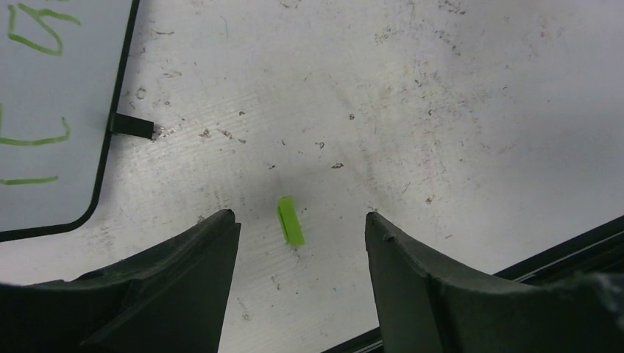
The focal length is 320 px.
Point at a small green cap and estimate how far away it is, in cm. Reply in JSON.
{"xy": [290, 220], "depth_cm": 26.4}
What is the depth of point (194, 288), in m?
0.10
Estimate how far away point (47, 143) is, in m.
0.18
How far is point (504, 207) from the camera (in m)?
0.32
